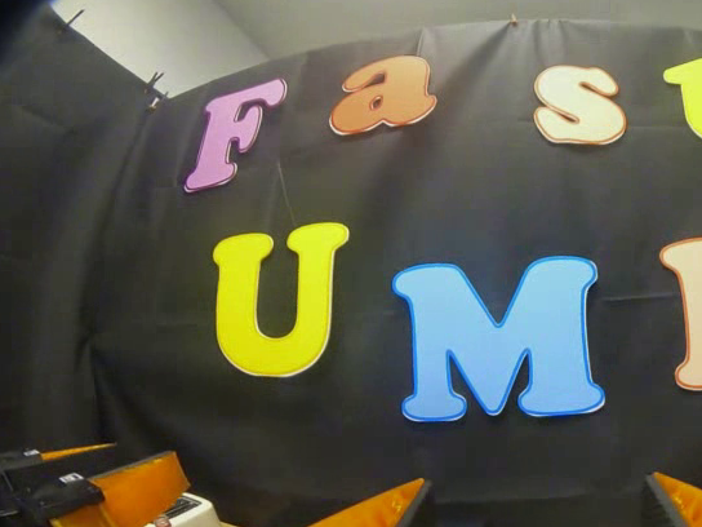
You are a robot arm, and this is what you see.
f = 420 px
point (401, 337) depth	68.7 cm
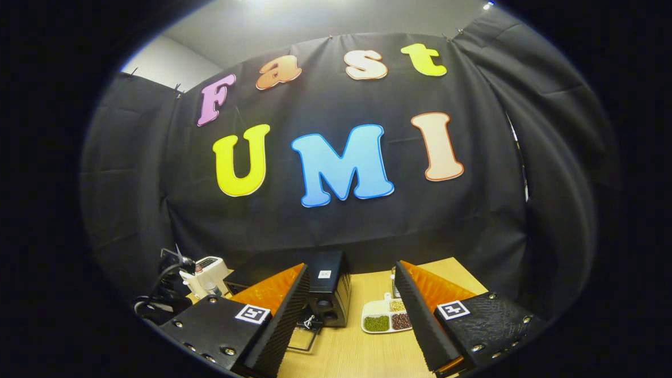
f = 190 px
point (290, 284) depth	11.0 cm
